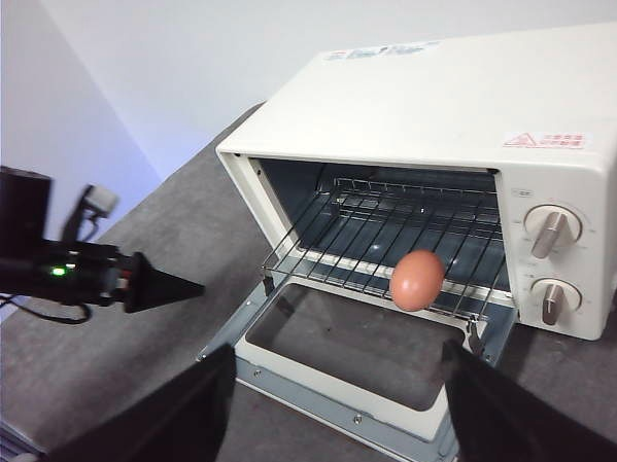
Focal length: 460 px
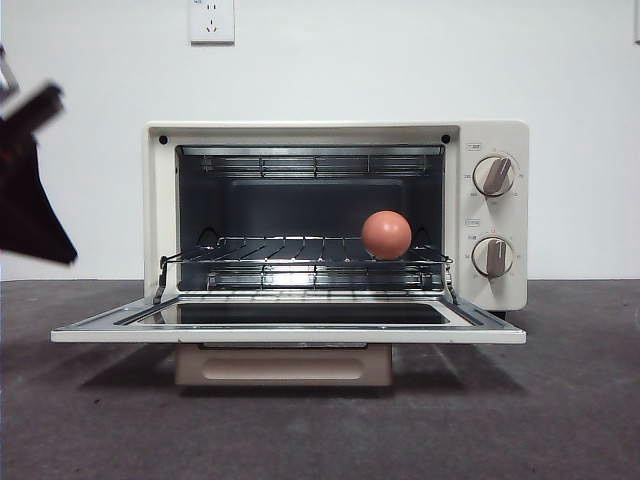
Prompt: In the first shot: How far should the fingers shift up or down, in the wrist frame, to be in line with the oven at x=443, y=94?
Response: up: 0.049 m

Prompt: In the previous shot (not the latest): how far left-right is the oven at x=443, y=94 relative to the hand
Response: right: 0.089 m

